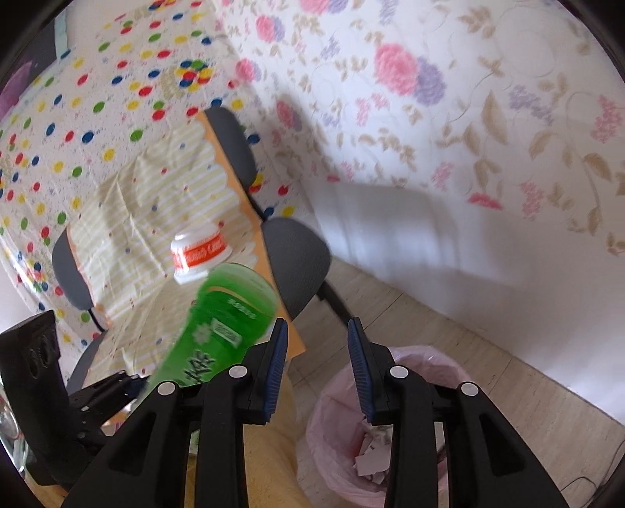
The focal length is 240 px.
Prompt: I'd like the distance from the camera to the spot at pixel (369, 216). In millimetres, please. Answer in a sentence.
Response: The camera sees the spot at pixel (369, 216) at a depth of 715 millimetres.

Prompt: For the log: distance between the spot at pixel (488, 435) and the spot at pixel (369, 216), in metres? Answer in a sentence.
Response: The spot at pixel (488, 435) and the spot at pixel (369, 216) sit about 0.710 metres from each other.

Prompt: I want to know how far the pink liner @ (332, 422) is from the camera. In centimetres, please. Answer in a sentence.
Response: The z-distance from the camera to the pink liner @ (332, 422) is 35.4 centimetres.

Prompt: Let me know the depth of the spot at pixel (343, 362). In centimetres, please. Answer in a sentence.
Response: The distance between the lens and the spot at pixel (343, 362) is 71.3 centimetres.

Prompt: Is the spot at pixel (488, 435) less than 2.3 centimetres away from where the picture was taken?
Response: nope

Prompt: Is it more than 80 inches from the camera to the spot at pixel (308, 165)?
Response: nope

